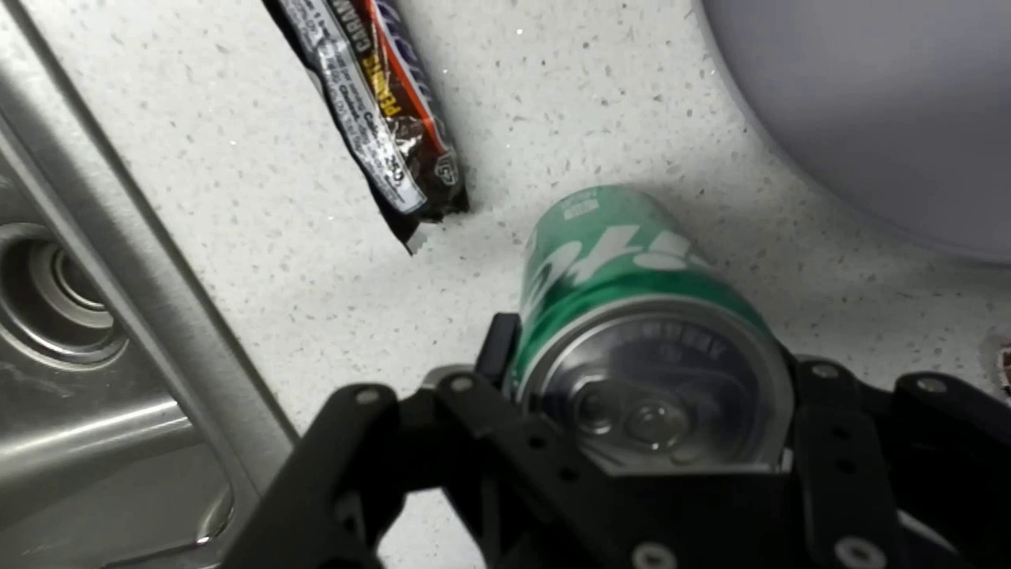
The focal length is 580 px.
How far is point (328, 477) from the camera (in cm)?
9.3
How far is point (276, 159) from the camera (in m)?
0.213
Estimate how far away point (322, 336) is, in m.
0.245
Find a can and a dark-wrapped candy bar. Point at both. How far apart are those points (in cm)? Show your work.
Can: pixel (619, 252), depth ≈ 13.9 cm
Dark-wrapped candy bar: pixel (379, 110), depth ≈ 18.2 cm
Offset in the image plane ≈ 8.2 cm
Depth offset = 18.2 − 13.9 = 4.3 cm
Straight-line distance = √(offset in the image plane² + depth offset²) = √(8.2² + 4.3²) = 9.3 cm
